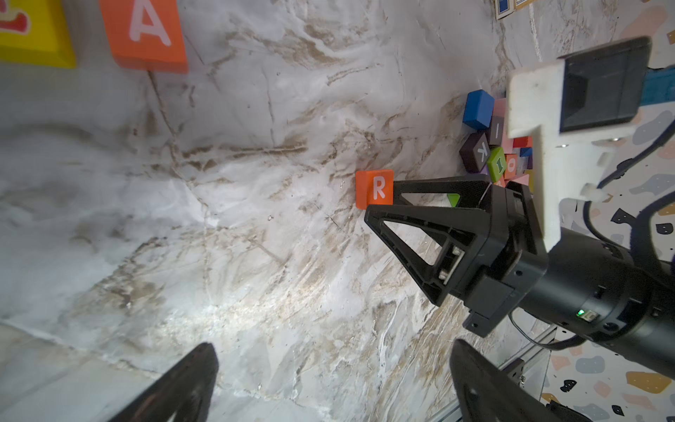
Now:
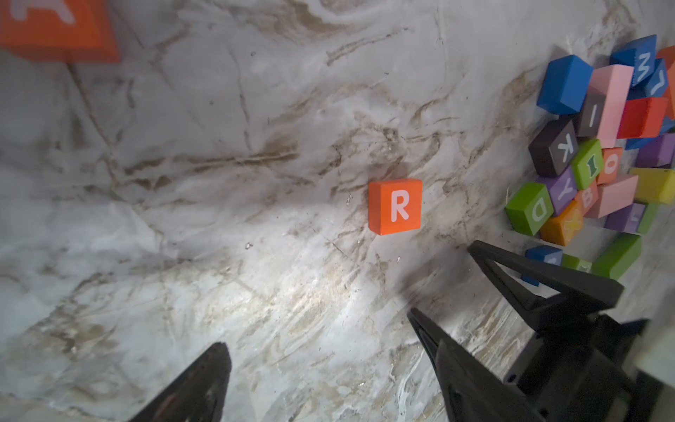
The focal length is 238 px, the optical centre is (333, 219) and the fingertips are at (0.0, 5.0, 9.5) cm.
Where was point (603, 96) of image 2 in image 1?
[502, 118]
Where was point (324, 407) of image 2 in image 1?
[324, 359]
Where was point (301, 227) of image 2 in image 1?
[308, 204]
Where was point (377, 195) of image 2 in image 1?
[363, 180]
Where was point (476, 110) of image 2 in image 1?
[424, 123]
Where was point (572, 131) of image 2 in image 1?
[485, 140]
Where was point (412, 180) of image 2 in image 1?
[387, 169]
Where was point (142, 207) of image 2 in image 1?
[193, 183]
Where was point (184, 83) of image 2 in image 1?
[230, 91]
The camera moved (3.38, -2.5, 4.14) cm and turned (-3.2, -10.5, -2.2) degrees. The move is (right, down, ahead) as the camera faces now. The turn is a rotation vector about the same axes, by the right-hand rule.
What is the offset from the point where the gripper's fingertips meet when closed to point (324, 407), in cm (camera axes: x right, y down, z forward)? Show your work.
In image 1: (324, 359)
Lens distortion: small
Corrected for the turn = (324, 359) rotated by (3.2, 10.5, 2.2) degrees = (362, 343)
Parallax in y = 343 - 407 = -64 px
Pixels from centre = 343 - 219 = 124 px
Depth = (focal length · move down - pixels from centre · move ahead) / parallax = (238 · (-2.5) - 124 · 4.14) / (-64) = (-595 - 513.36) / (-64) = -1108.36 / (-64) = 17.3 cm
Right of the camera ≈ -0.7 cm
Down from the camera ≈ 12.8 cm
From the fingertips = (right, down, depth) - fingertips = (-0.7, 12.8, 17.3) - (0.0, 5.0, 9.5) = (-0.7, 7.8, 7.8) cm
If I closed now, would that point be between the fingertips? no
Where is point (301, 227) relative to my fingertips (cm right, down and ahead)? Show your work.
In image 1: (308, 204)
Lens distortion: small
Corrected for the turn = (308, 204) rotated by (3.2, 10.5, 2.2) degrees = (353, 190)
Parallax in x = 353 - 301 = 52 px
Pixels from centre = 353 - 333 = 20 px
Depth = (focal length · move right - pixels from centre · move ahead) / parallax = (238 · 3.38 - 20 · 4.14) / 52 = (804.44 - 82.8) / 52 = 721.64 / 52 = 13.9 cm
Right of the camera = (x - centre x) · depth / focal length = (301 - 333) · 13.9 / 238 = -1.9 cm
Down from the camera = (y - centre y) · depth / focal length = (227 - 219) · 13.9 / 238 = 0.5 cm
From the fingertips = (right, down, depth) - fingertips = (-1.9, 0.5, 13.9) - (0.0, 5.0, 9.5) = (-1.9, -4.5, 4.4) cm
If I closed now, would that point be between the fingertips? no
